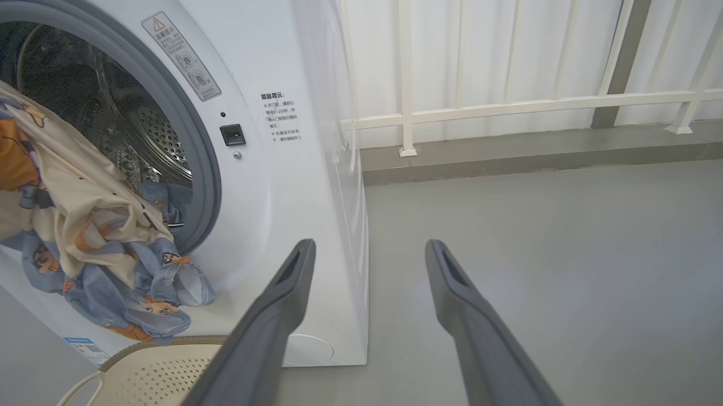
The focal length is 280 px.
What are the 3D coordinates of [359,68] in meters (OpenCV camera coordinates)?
(-0.013, -0.486, 0.965)

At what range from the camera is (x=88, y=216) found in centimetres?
26.0

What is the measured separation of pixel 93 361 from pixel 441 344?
2.325 ft

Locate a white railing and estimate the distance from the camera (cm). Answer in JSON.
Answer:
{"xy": [508, 104], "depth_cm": 102.8}

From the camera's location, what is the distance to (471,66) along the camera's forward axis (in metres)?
0.98

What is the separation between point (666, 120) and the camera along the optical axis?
1105mm

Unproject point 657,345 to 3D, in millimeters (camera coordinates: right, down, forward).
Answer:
(528, 251, 463)

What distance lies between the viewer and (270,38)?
22.7cm

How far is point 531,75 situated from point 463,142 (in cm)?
34.0

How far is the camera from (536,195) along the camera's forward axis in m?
0.92

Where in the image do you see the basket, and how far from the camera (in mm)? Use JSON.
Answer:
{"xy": [158, 372], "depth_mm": 478}

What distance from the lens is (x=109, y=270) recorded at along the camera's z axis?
0.28m

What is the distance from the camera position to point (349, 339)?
44.8cm

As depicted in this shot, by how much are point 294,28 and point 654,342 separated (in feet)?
2.46

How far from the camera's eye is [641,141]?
101.1 centimetres

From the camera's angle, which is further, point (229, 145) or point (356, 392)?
point (356, 392)

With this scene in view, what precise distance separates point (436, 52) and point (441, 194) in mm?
504

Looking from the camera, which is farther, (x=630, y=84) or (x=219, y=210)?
(x=630, y=84)
